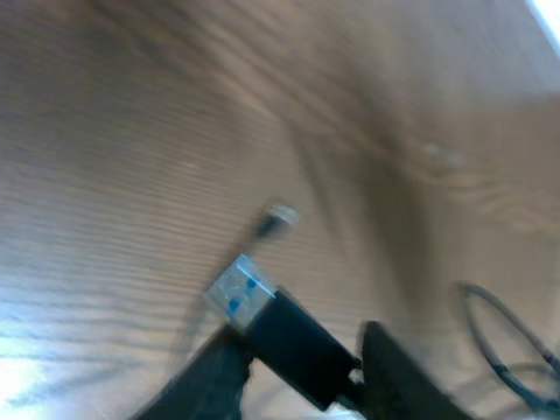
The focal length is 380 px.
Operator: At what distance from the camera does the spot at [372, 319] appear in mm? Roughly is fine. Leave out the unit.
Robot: 377
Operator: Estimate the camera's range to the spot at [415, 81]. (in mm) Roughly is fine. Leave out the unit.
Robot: 392
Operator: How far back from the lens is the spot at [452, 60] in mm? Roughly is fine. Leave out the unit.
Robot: 432
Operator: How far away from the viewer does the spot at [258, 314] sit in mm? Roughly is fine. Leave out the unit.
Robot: 87
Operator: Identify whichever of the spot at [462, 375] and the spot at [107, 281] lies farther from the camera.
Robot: spot at [462, 375]
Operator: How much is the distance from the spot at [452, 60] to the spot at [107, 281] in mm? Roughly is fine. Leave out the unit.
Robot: 427
